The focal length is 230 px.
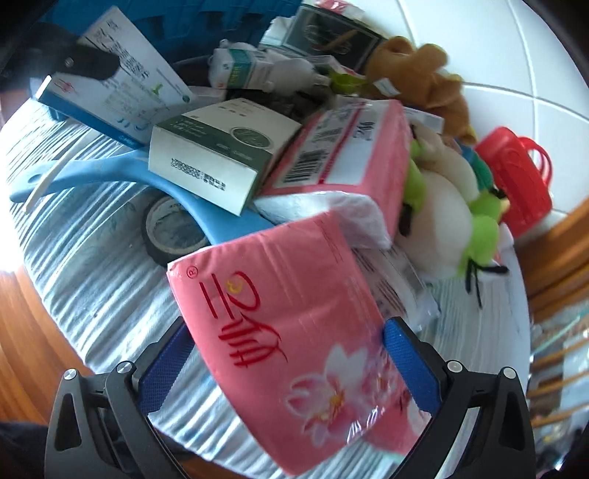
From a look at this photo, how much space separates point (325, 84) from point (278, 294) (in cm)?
27.7

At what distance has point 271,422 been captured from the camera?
0.07 meters

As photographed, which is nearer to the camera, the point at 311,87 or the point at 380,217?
the point at 380,217

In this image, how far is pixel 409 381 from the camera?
0.07 metres

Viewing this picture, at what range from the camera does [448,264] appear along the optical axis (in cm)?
16.2

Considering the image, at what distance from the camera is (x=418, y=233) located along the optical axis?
6.23 inches

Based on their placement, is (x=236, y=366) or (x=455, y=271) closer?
(x=236, y=366)

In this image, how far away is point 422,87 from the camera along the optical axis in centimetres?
17.3

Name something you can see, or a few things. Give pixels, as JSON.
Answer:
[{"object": "striped grey cloth", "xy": [92, 265]}]

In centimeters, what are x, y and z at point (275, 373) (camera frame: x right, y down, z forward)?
(-0.5, 4.5, 7.7)

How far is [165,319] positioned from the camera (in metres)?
0.11

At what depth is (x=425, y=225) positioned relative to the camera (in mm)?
155

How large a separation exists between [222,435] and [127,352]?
0.236 feet

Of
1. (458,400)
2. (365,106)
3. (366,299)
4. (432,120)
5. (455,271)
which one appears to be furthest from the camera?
(432,120)

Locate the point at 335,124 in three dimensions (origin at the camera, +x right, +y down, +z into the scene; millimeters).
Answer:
(33, -92, 142)

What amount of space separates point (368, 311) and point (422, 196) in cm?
11.2

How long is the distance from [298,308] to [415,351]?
0.165 feet

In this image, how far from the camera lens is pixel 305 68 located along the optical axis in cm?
20.4
